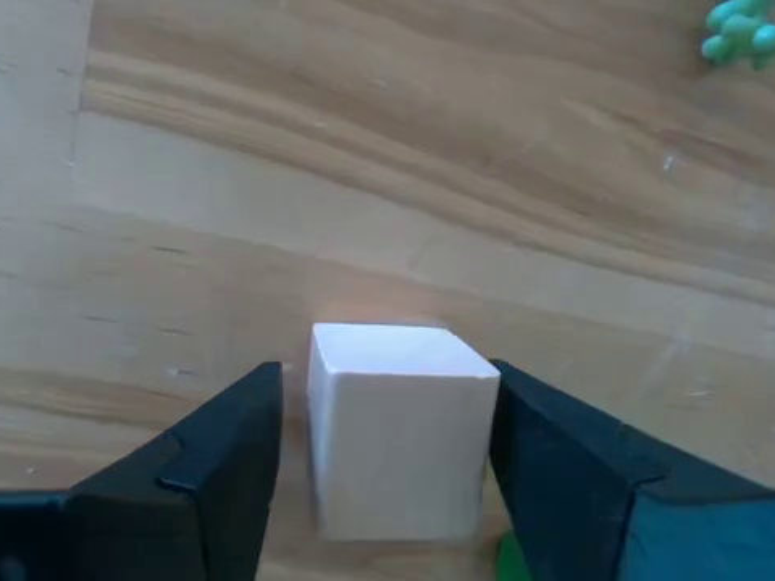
fingertip distance (the tan cube seen at 401,444) ... 2.4cm.
